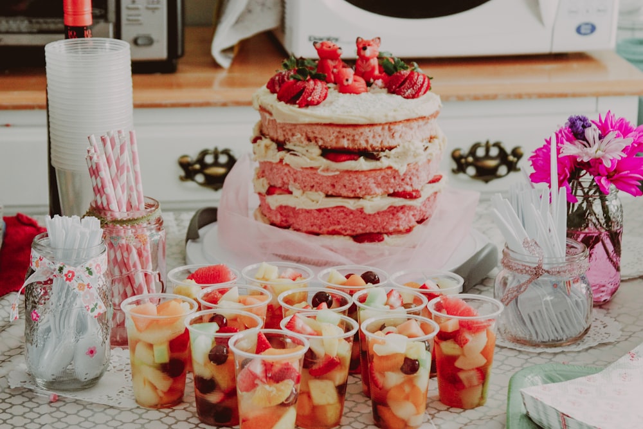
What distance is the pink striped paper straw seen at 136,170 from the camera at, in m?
1.392 meters.
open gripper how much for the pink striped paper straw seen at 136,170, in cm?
0.7 centimeters.
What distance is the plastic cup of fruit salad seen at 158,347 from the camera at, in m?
1.251 meters.
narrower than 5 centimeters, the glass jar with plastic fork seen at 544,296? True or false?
False.
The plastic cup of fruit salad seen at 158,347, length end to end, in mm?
106 millimeters.
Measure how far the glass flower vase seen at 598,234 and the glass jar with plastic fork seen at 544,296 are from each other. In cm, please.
12.3 centimeters.
